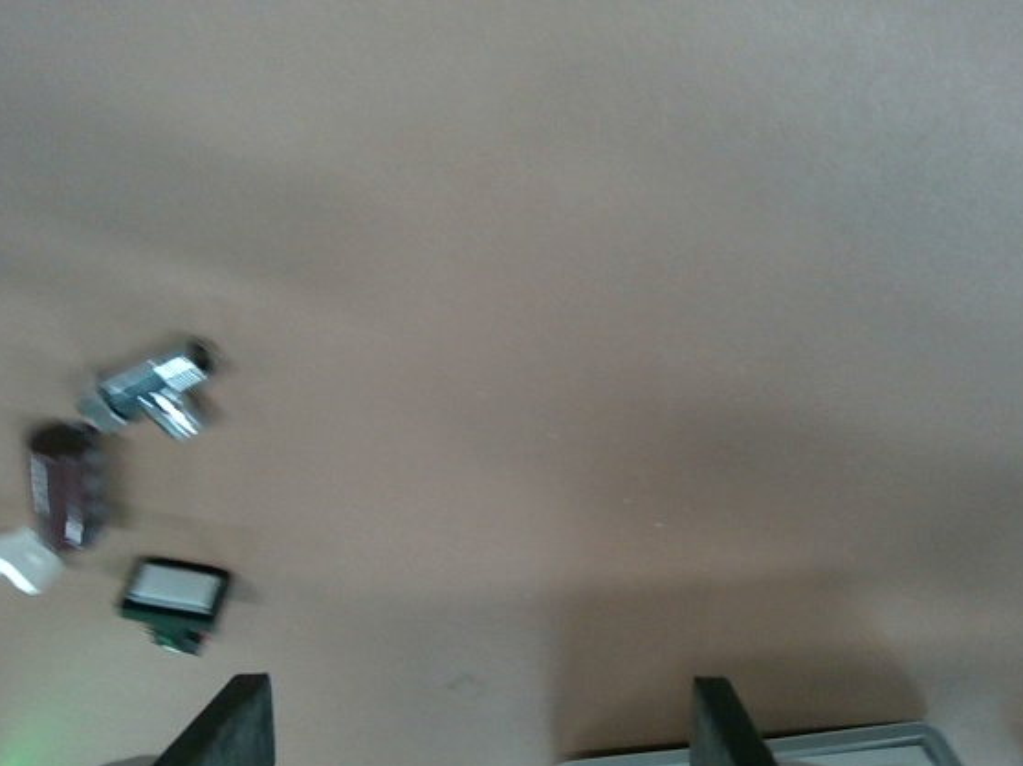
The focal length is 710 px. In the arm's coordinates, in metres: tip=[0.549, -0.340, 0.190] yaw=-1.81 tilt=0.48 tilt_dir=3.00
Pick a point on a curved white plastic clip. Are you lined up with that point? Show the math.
Curved white plastic clip: pixel (17, 554)
Where the gripper would land: (480, 354)
Gap right in the picture ≈ -0.246 m
Gap up in the picture ≈ -0.097 m
Picture right, in the arm's axes = (cos(yaw), sin(yaw)) = (cos(-1.81), sin(-1.81)) = (-0.237, -0.972)
Picture up, in the arm's axes = (-sin(yaw), cos(yaw)) = (0.972, -0.237)
Move = gap right × picture right + gap up × picture up = -0.246 × (-0.237, -0.972) + (-0.097) × (0.972, -0.237) = (-0.036, 0.262) m
Target = tip + move = (0.549, -0.340) + (-0.036, 0.262) = (0.513, -0.078) m
Distance to move = √((-0.036)² + 0.262²) = 0.264 m
Lined up (within 0.02 m)? 0.264 ≥ 0.02, so no
